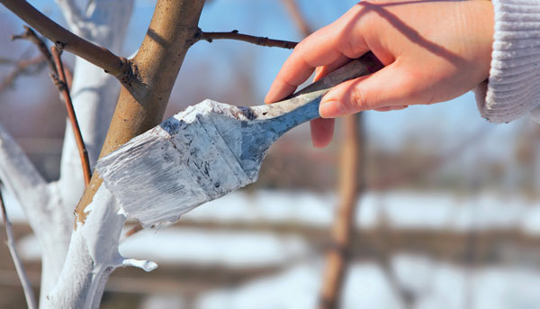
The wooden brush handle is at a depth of 410 mm.
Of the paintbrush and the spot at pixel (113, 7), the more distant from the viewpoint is the spot at pixel (113, 7).
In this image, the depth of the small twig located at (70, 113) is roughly 464 mm.
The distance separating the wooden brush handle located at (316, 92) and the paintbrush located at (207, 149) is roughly 84 mm.
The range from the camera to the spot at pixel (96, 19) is 633 mm.
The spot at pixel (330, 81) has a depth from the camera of 416 mm.
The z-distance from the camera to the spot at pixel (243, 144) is 390 mm.
